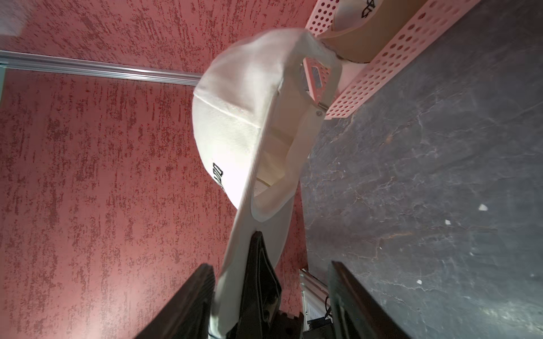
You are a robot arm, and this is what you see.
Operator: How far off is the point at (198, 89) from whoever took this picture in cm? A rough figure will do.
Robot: approximately 18 cm
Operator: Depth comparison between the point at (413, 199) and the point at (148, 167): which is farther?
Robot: the point at (148, 167)
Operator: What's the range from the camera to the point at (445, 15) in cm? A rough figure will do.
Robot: approximately 26 cm
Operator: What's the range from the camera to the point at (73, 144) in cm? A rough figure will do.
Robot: approximately 60 cm
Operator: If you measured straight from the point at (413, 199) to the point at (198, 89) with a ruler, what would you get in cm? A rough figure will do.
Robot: approximately 38 cm
